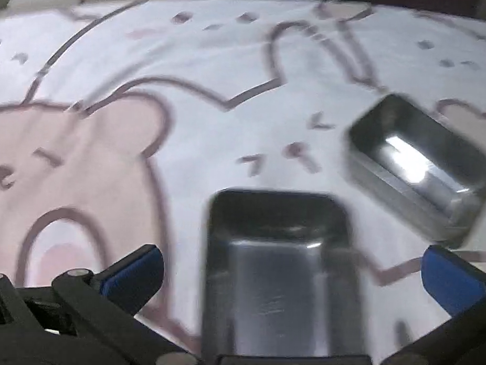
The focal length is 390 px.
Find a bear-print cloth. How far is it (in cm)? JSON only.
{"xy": [31, 152], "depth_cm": 32.5}
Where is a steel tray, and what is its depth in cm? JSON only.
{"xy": [278, 268], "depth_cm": 29.6}
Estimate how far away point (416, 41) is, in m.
0.542
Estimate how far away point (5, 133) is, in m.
0.332
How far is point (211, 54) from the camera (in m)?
0.450
